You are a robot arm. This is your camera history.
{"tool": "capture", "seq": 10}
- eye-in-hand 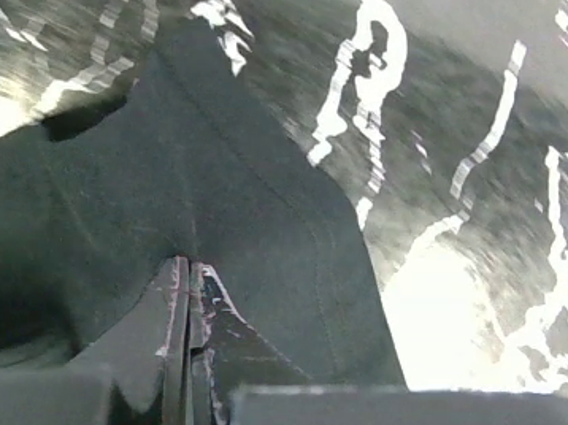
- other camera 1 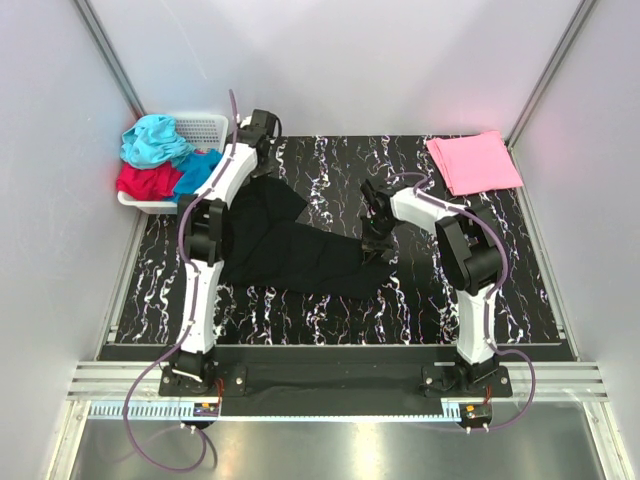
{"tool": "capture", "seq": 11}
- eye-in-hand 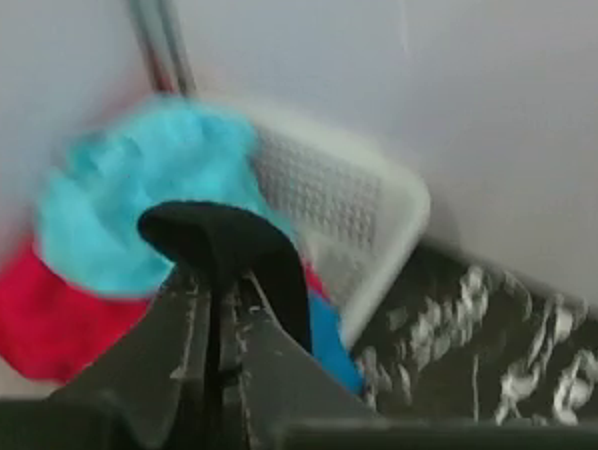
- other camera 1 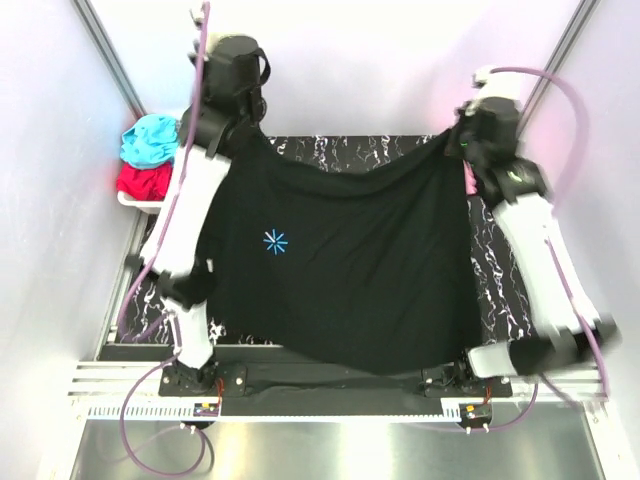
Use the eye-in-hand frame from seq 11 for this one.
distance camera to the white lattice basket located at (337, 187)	27.4 inches
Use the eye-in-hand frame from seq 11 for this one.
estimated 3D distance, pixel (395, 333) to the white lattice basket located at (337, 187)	5.5 inches
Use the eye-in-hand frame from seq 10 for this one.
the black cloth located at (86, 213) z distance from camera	7.9 inches
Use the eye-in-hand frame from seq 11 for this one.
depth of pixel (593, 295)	27.1 inches
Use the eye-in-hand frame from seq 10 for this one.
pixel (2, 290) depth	7.9 inches
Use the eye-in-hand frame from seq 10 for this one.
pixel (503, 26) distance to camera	8.4 inches
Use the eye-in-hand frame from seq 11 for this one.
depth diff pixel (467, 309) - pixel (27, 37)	6.5 inches
